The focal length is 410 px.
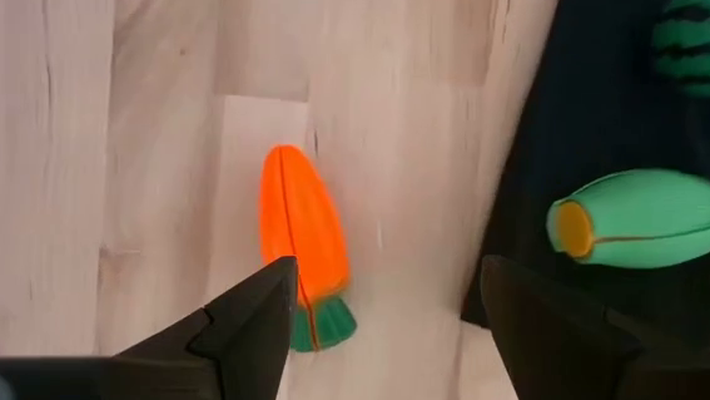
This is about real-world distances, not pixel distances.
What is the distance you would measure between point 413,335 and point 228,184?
12.8cm

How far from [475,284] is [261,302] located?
0.164m

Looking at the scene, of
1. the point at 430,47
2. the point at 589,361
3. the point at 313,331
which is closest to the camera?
the point at 589,361

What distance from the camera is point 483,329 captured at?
0.746ft

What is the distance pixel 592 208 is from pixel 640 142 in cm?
6.7

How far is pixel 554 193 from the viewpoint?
216 millimetres

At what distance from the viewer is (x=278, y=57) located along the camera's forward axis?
0.649ft

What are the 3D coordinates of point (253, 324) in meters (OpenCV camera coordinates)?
(-0.018, 0.022, 0.072)

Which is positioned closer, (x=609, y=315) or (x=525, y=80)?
(x=609, y=315)

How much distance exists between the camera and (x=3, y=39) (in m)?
0.185

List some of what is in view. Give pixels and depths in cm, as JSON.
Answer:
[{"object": "orange carrot", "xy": [301, 240], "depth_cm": 17.7}]

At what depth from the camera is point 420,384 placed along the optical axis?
9.08 inches

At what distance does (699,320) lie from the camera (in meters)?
0.231

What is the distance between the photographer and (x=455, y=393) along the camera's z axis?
0.235 m

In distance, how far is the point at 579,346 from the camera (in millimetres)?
68

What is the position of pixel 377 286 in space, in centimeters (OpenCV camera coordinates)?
(1.2, 4.5, 21.4)

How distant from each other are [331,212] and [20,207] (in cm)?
14.5

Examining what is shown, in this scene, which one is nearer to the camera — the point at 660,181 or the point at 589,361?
the point at 589,361
